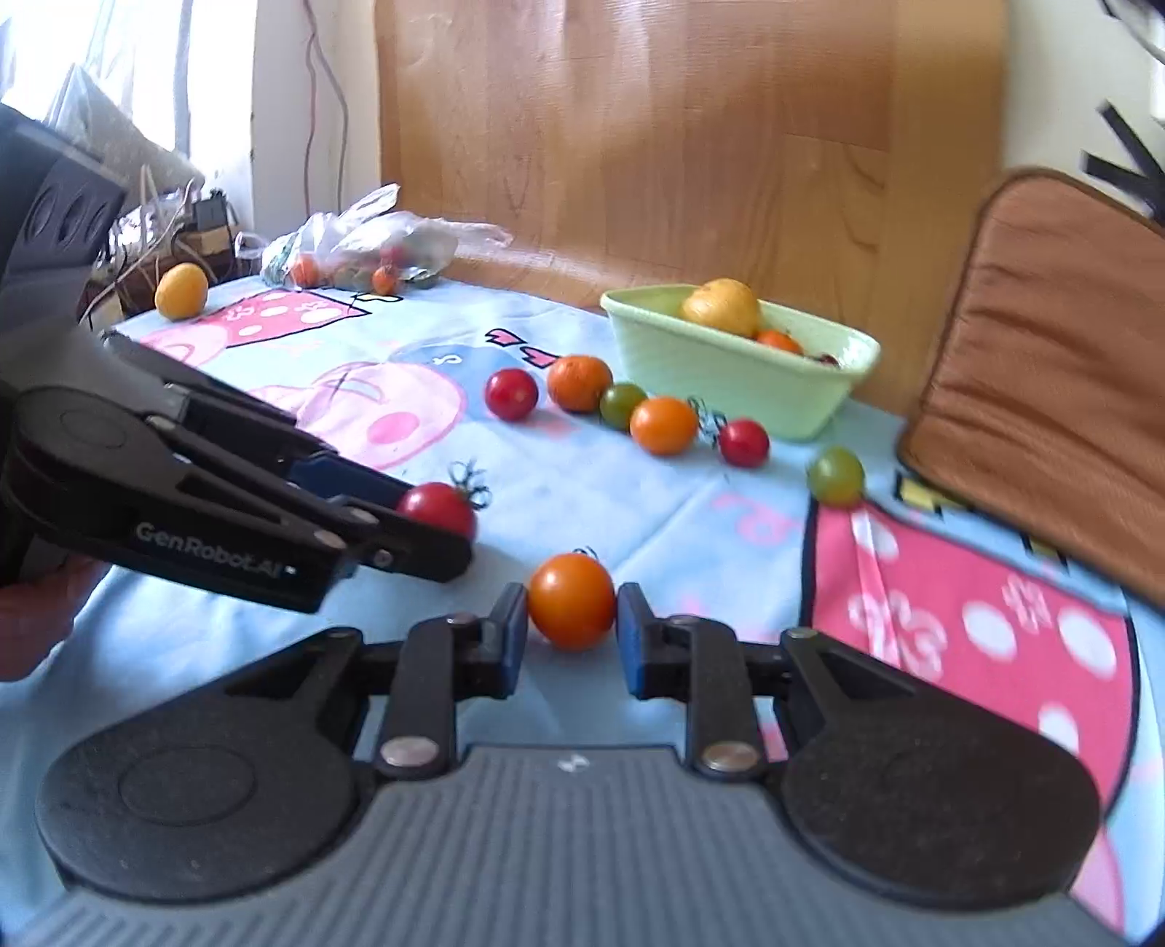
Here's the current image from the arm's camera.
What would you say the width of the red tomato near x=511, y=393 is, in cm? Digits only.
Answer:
2.8
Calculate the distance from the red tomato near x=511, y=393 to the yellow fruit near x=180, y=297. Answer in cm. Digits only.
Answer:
43.5
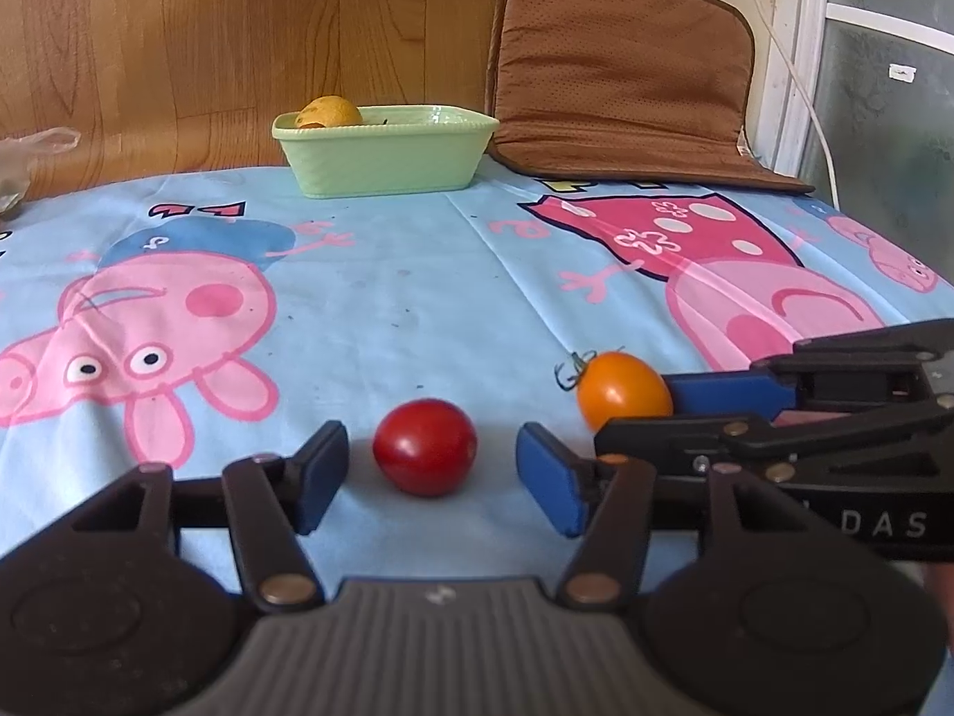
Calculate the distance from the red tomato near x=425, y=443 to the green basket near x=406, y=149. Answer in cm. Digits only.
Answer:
26.1
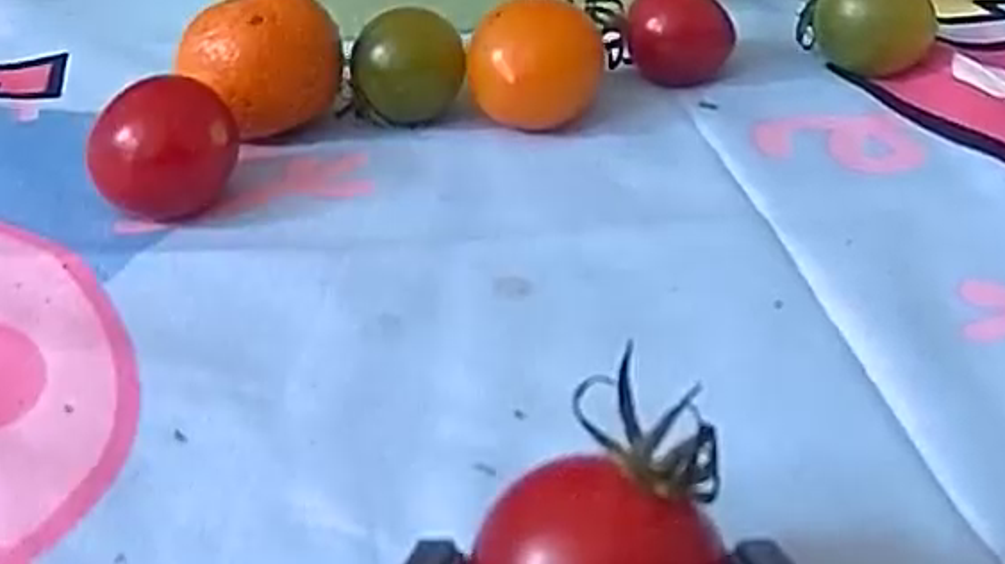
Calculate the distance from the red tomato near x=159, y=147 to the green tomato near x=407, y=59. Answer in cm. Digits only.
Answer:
6.1
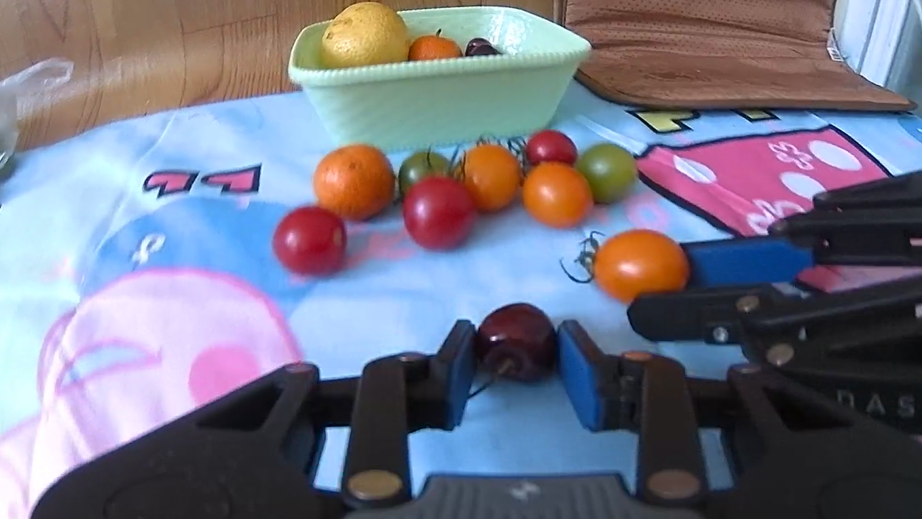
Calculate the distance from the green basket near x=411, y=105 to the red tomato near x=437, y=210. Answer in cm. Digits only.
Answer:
8.3
